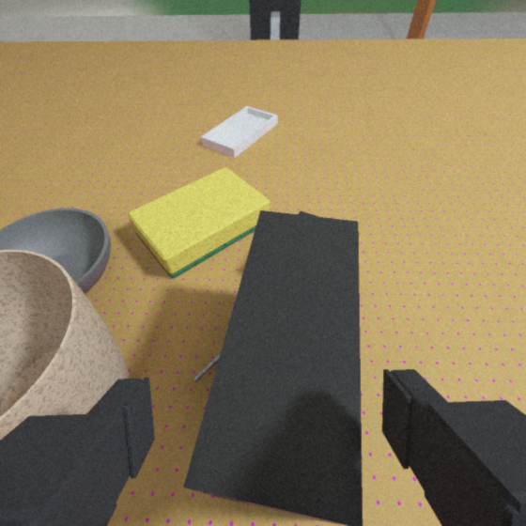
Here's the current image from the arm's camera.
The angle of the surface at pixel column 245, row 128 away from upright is 89°.
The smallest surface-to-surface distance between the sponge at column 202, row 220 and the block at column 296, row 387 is 6.2 centimeters.
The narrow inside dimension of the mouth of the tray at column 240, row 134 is 4.5 centimeters.
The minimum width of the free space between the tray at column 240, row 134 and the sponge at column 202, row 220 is 6.1 centimeters.
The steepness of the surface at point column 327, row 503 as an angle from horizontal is 0°.
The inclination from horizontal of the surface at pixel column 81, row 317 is 89°.
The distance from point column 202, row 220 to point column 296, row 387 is 18.6 centimeters.
